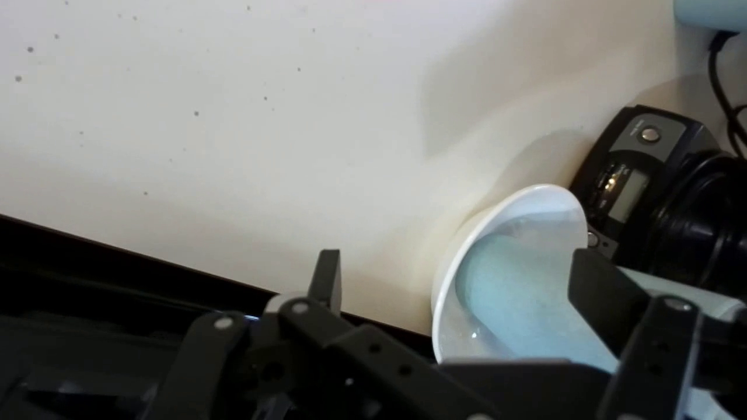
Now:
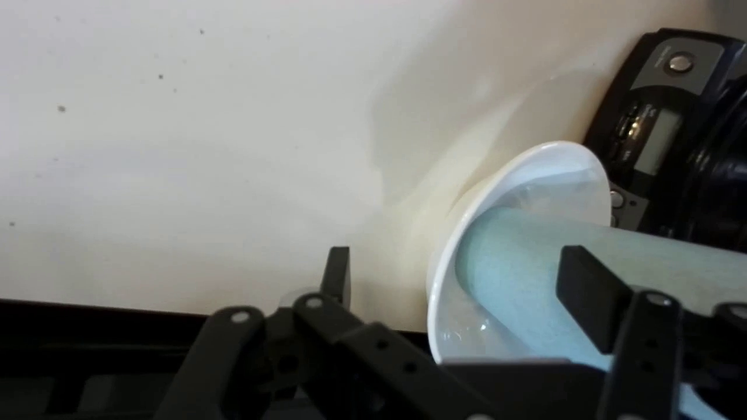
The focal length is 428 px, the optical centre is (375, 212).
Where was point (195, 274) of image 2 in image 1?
[257, 253]
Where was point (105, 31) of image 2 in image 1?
[235, 60]
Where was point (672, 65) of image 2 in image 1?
[644, 135]
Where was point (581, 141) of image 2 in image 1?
[567, 187]
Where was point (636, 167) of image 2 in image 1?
[610, 214]
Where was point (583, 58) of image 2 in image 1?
[573, 121]
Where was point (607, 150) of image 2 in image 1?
[587, 198]
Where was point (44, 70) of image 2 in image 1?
[189, 83]
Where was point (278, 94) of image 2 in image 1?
[342, 120]
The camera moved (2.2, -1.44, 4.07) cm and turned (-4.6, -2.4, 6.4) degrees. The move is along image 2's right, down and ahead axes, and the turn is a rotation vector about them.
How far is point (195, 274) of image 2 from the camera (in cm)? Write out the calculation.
In image 1: (257, 253)
Lens distortion: small
With the camera's turn undone = (257, 253) rotated by (4.6, 2.4, -6.4) degrees = (280, 230)
Disparity in x = 280 − 195 = 85 px
Pixels from centre = 280 − 375 = -95 px
Depth = (focal length × move right − pixels from centre × move ahead) / disparity = (428 × 2.2 − (-95) × 4.07) / 85 = (941.6 − (-386.65)) / 85 = 1328.25 / 85 = 15.6 cm
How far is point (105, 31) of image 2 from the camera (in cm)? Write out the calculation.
In image 1: (235, 60)
Lens distortion: small
With the camera's turn undone = (235, 60) rotated by (4.6, 2.4, -6.4) degrees = (232, 39)
Disparity in x = 232 − 105 = 127 px
Pixels from centre = 232 − 375 = -143 px
Depth = (focal length × move right − pixels from centre × move ahead) / disparity = (428 × 2.2 − (-143) × 4.07) / 127 = (941.6 − (-582.01)) / 127 = 1523.61 / 127 = 12.0 cm
